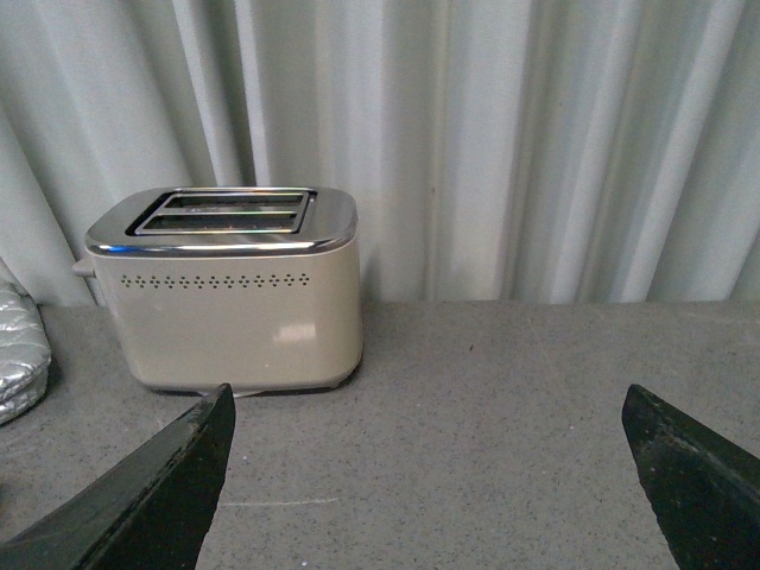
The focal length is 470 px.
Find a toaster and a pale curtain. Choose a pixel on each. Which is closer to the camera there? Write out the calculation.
Toaster: at (232, 302), depth: about 43.4 cm
Pale curtain: at (536, 143), depth: about 60.2 cm
Compare the depths: 43.4 < 60.2
Answer: toaster
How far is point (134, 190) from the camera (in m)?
0.579
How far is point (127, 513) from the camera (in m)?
0.064
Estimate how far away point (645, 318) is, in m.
0.636
